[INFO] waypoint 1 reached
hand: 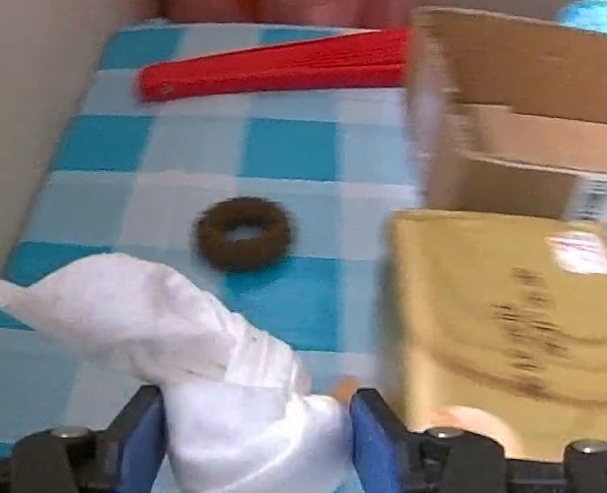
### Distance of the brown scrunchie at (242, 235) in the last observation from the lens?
Approximately 32.4 cm

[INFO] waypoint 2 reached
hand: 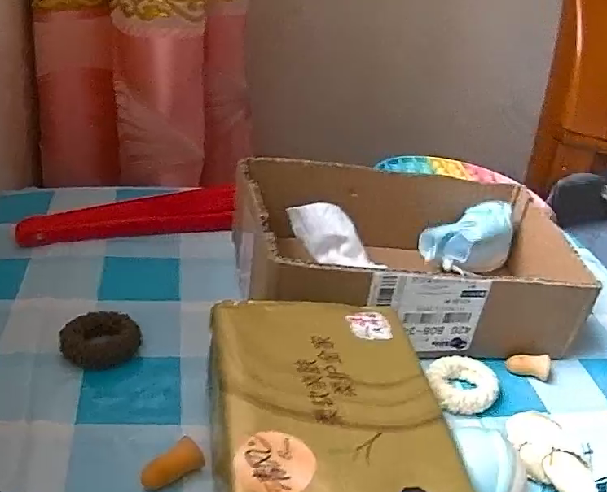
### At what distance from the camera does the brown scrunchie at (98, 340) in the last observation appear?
Approximately 33.6 cm

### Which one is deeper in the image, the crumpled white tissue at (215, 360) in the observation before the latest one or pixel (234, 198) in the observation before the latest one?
Pixel (234, 198) in the observation before the latest one

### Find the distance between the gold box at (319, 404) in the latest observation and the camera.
Approximately 23.6 cm

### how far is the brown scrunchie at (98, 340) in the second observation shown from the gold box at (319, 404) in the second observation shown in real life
Approximately 16.1 cm

